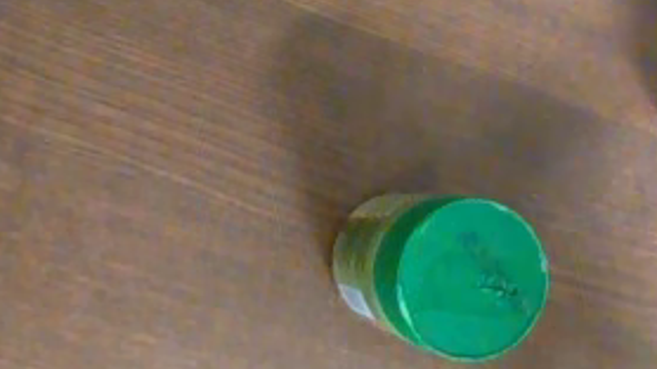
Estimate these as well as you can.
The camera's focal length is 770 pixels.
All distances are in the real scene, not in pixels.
How much is the distance from the spot at <53, 100> to the spot at <629, 247>?
31.5 cm.
Compute the depth of the spot at <249, 145> in camera coordinates.
38.1 cm.
From the spot at <443, 57>, how far is the spot at <69, 348>?
23.9 cm.
How much distance separates the camera from the spot at <443, 57>?
41.3 cm.
